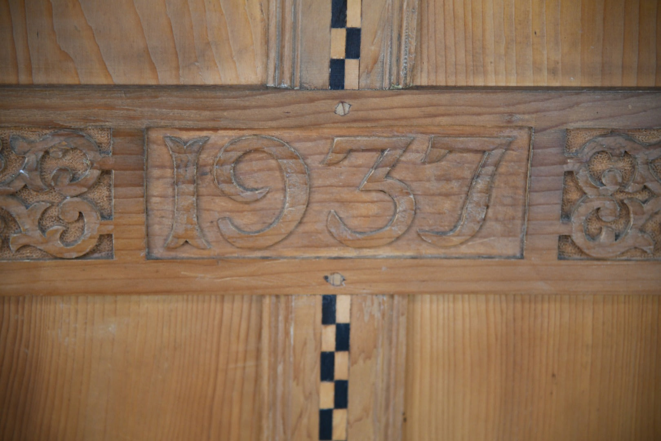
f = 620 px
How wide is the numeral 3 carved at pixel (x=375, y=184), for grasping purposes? 5.0 cm.
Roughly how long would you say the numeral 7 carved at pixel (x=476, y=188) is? 6.6 cm.
